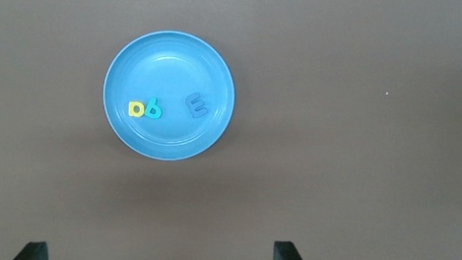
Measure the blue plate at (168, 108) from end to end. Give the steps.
Actual size: about 19.8 cm
Edges: (103, 96), (234, 96)
Apparent size = 234 - 103 = 131 px
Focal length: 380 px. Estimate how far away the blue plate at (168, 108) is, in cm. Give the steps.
Depth = focal length * actual size / apparent size = 380 * 19.8 / 131 = 57.4 cm
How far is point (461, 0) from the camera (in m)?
0.58
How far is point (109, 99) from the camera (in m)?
0.58
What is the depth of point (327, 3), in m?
0.58
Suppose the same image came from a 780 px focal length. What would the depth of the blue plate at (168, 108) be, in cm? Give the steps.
Depth = focal length * actual size / apparent size = 780 * 19.8 / 131 = 117.9 cm
